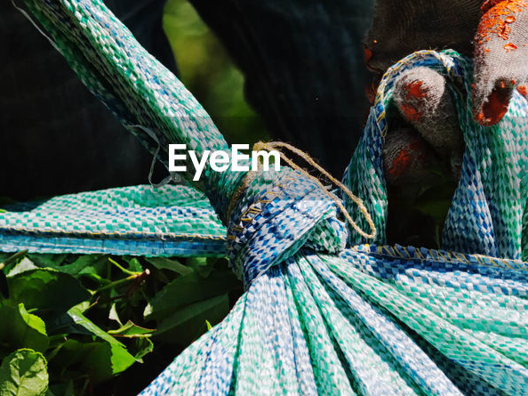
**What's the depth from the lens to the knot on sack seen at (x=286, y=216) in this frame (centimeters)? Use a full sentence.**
Along the camera's viewing axis, the knot on sack seen at (x=286, y=216) is 74.0 centimeters out.

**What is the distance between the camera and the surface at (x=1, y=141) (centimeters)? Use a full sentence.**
Looking through the camera, the surface at (x=1, y=141) is about 101.6 centimeters away.

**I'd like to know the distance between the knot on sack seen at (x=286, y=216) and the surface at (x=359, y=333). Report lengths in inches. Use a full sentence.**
The direct distance between the knot on sack seen at (x=286, y=216) and the surface at (x=359, y=333) works out to 2.6 inches.

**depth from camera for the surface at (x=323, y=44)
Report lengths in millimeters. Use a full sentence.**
The surface at (x=323, y=44) lies at roughly 1129 millimeters from the camera.

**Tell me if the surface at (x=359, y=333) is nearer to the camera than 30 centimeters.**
No

